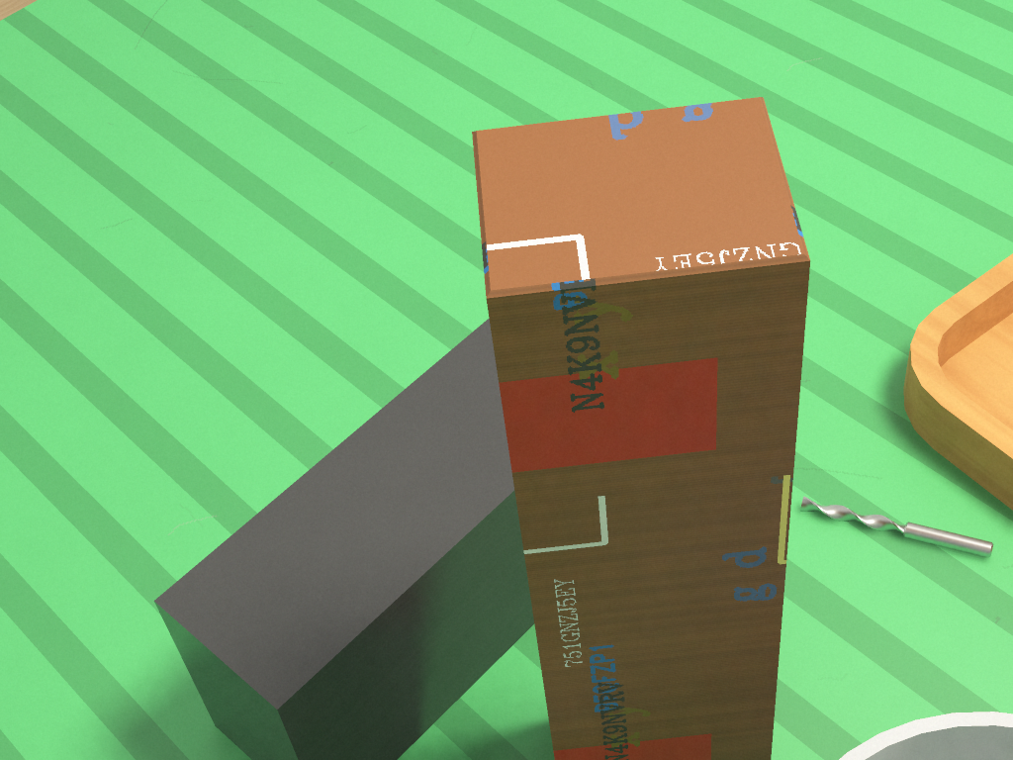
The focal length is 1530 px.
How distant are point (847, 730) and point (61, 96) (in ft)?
1.292

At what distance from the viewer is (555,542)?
279mm

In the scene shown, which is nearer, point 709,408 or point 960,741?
point 709,408

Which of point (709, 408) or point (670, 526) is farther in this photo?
point (670, 526)

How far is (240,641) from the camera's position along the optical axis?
358mm

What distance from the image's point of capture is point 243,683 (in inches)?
13.92

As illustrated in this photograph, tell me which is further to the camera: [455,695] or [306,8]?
[306,8]

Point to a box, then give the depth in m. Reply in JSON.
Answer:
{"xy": [649, 416], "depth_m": 0.254}

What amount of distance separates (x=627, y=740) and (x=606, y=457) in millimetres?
102

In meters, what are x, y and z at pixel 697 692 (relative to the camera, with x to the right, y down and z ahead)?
(0.040, 0.066, 0.324)

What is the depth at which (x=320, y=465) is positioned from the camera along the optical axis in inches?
15.39

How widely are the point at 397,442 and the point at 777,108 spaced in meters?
0.240

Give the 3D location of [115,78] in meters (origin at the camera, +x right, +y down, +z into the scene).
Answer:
(-0.156, -0.120, 0.611)

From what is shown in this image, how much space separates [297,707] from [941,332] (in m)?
0.225

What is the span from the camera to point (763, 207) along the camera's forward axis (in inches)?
9.30

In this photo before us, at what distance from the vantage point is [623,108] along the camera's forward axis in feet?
1.868

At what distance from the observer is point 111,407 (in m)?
0.495

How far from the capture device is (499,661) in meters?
0.420
